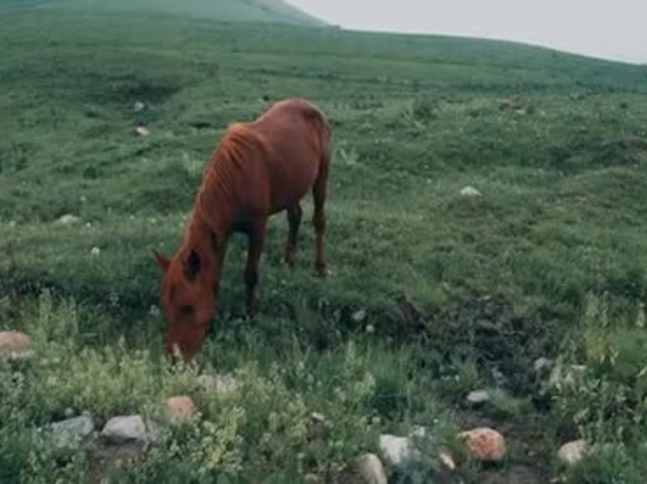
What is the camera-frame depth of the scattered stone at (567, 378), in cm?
717.2
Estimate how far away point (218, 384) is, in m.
6.648
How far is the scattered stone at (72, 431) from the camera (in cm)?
590.4
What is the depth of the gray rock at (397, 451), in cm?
590.6
